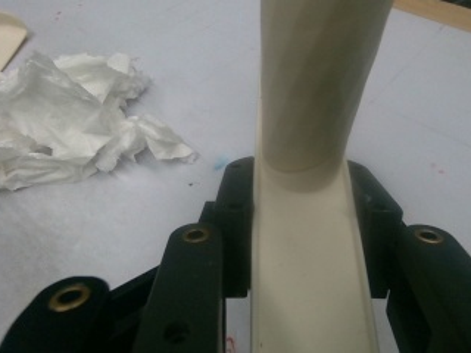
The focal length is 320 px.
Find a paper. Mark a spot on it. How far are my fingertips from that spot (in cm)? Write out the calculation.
Where the fingertips would meet: pixel (292, 195), depth ≈ 11.2 cm
Paper: pixel (46, 112), depth ≈ 18.5 cm
Ahead = object depth − fingertip depth = 18.5 − 11.2 = 7.3 cm
Right of the fingertips ≈ -13.7 cm
Down from the fingertips ≈ -4.4 cm
Total distance = √(ahead² + right² + down²) = √(7.3² + (-13.7)² + (-4.4)²) = 16.1 cm
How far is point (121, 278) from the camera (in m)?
0.16
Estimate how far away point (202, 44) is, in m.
0.29
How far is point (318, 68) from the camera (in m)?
0.07
